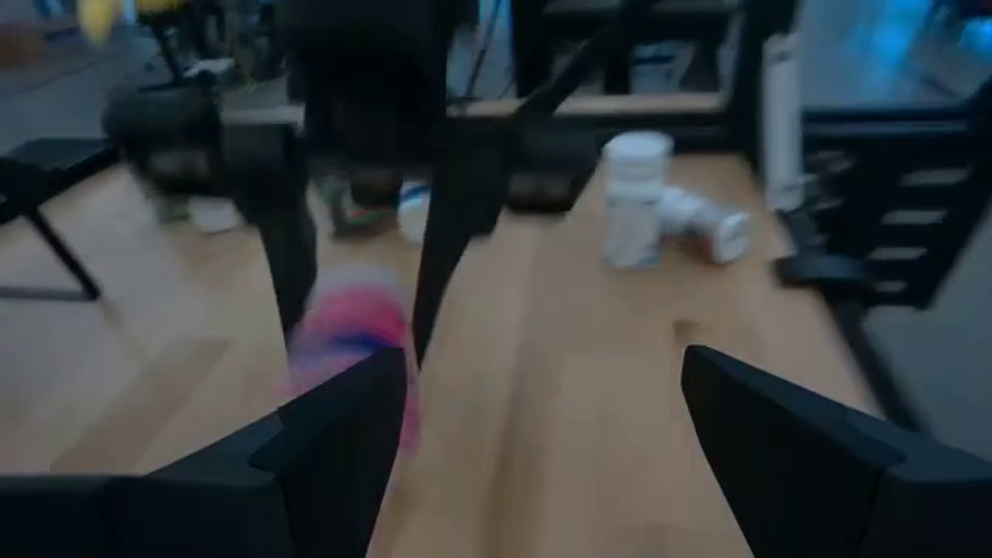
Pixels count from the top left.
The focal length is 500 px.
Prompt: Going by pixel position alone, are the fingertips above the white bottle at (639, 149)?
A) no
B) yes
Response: A) no

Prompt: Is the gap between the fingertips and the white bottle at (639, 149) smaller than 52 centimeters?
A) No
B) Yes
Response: B) Yes

